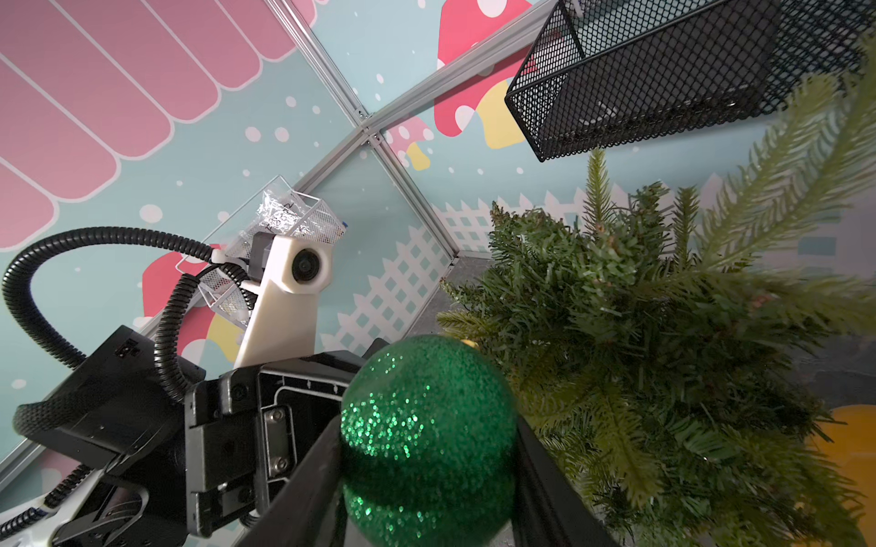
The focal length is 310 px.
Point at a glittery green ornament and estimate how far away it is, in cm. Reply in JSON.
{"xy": [427, 415], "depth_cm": 7.6}
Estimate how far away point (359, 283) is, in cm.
81.0
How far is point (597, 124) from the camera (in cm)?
26.9
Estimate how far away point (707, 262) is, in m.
0.148
